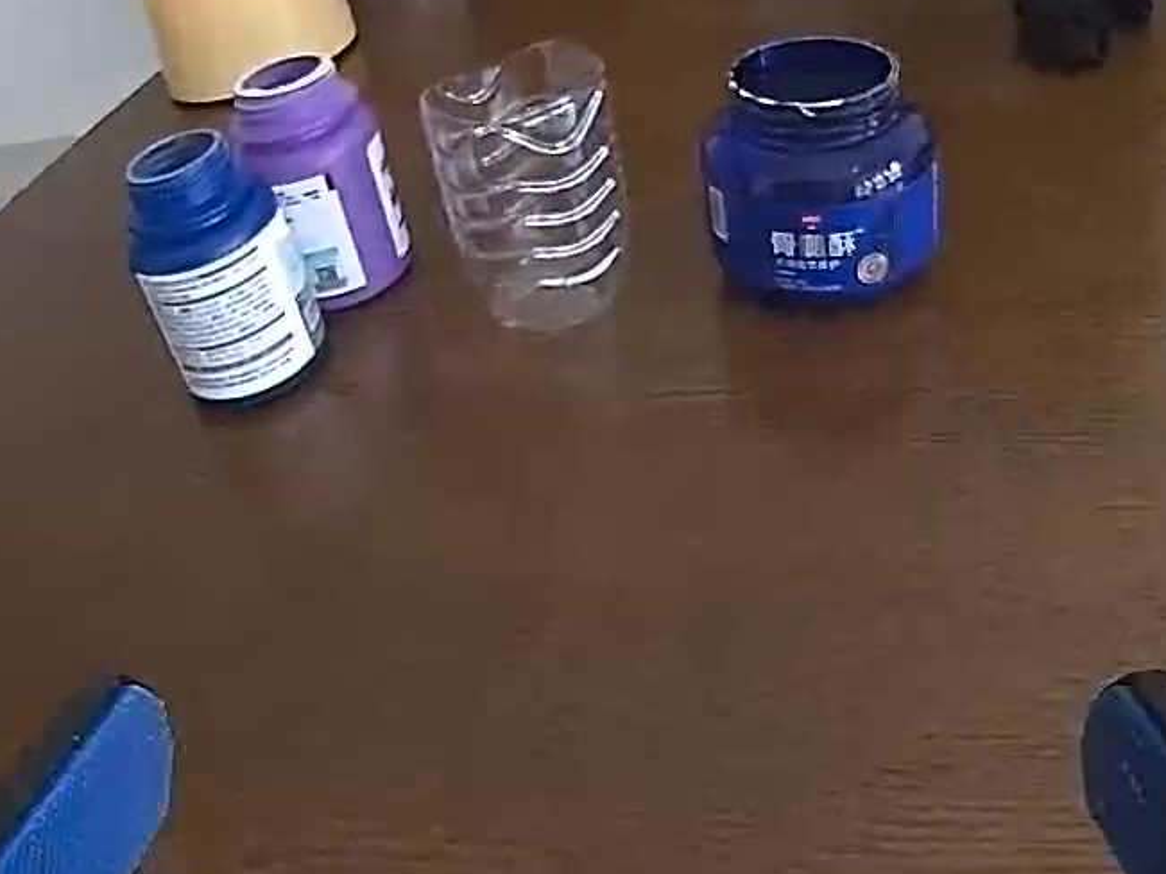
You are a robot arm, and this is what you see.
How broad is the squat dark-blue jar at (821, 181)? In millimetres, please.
Roughly 87 millimetres.
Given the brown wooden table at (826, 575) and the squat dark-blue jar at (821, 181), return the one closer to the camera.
The brown wooden table, I think.
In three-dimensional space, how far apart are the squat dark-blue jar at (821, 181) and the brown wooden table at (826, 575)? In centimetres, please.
They're about 13.7 centimetres apart.
